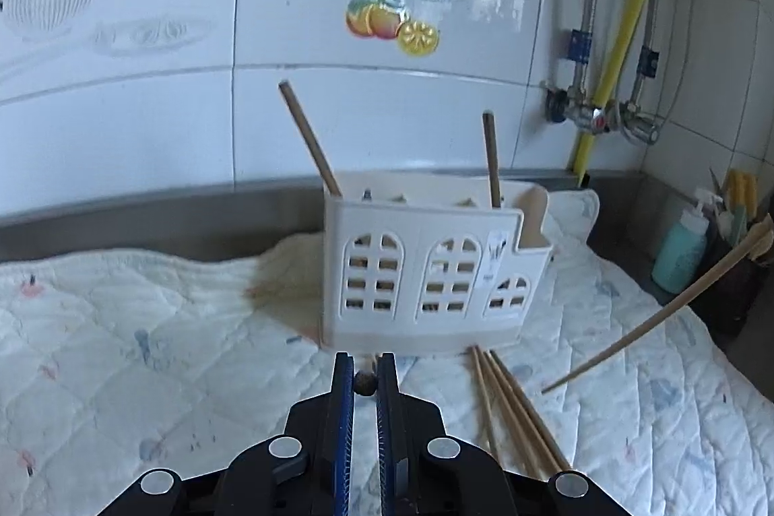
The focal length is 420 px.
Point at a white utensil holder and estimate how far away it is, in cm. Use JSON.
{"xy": [428, 270], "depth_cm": 31.4}
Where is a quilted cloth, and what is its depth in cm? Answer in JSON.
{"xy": [118, 364], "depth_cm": 30.1}
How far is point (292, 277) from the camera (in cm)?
40.2
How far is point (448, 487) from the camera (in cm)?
7.2
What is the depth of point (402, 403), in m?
0.10
